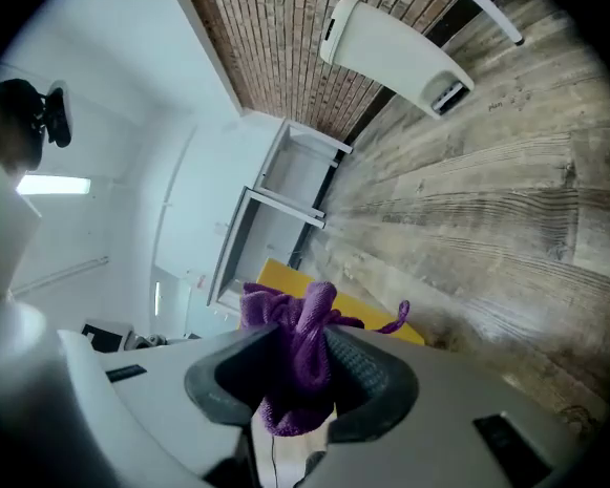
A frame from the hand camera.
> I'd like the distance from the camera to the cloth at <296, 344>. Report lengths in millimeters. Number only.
92
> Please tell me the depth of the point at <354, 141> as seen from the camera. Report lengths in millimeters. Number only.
1547
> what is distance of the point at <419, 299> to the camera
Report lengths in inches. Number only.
10.4
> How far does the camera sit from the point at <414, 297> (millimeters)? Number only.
277
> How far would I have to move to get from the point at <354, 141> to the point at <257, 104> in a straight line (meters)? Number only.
1.208
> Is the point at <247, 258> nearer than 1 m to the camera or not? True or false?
false
